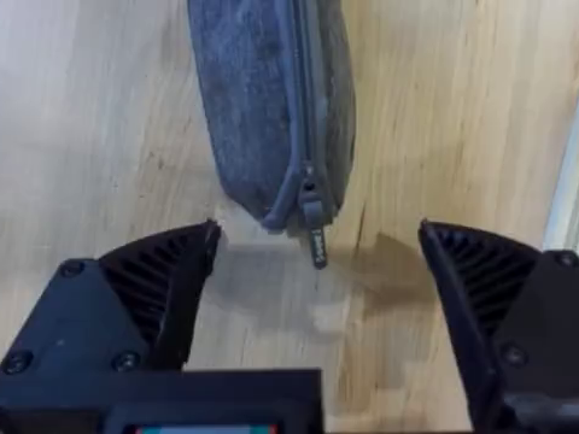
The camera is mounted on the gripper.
From the table at x=58, y=133 to the surface at x=333, y=320 it is 19.3cm.
A straight line from the surface at x=173, y=82 to the surface at x=50, y=134 would be 7.4cm long.
A string stretched from the surface at x=442, y=106 to the surface at x=238, y=295 would measure 17.8cm.
In this image, the depth of the surface at x=563, y=33 is roughly 29.6cm.
The Euclidean distance from the surface at x=563, y=33 to the surface at x=457, y=376 measures 24.8cm.
